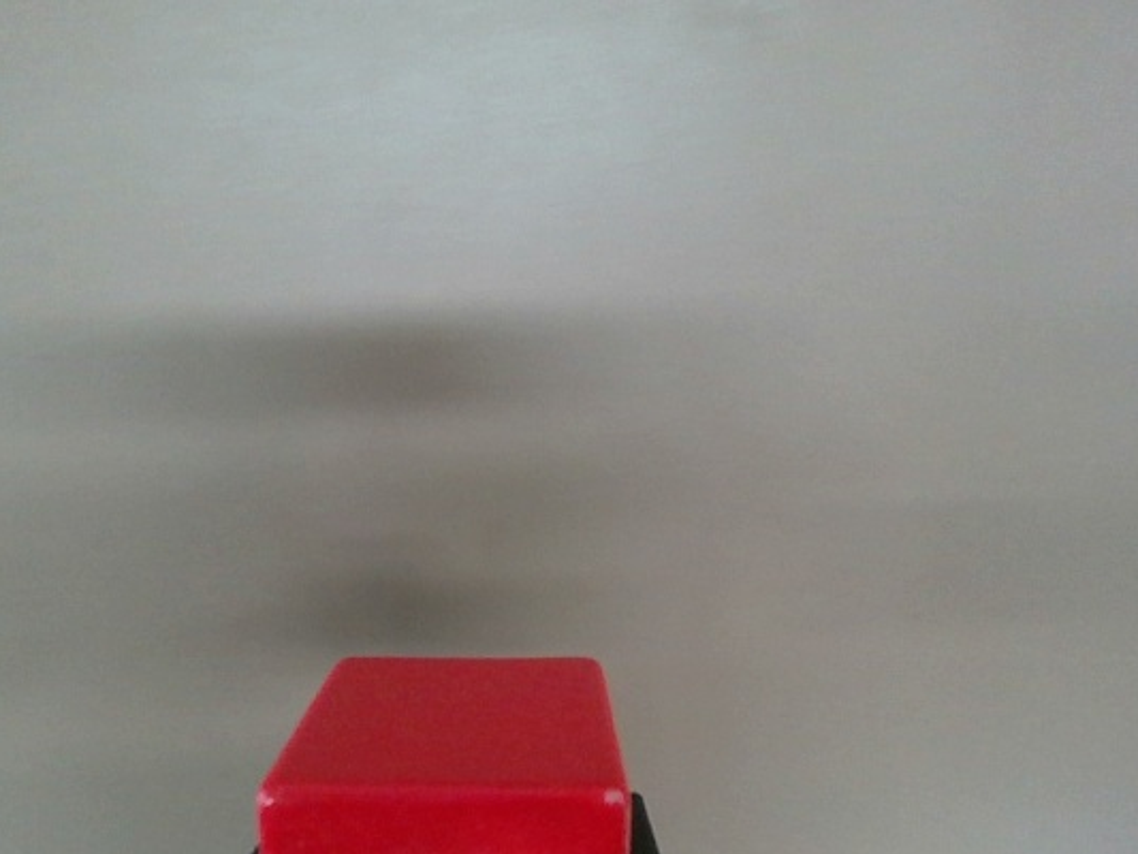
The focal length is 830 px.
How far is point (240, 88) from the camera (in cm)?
24.4
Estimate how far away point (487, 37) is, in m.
0.246
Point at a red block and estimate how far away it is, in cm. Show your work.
Position in the image: (447, 795)
Edge pixels: (261, 841), (626, 841)
Span in pixels = 626 - 261 = 365 px
Physical span ≈ 5.0 cm
Depth = focal length * physical span / span in pixels = 830 * 5.0 / 365 = 11.4 cm
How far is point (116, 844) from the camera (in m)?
0.332
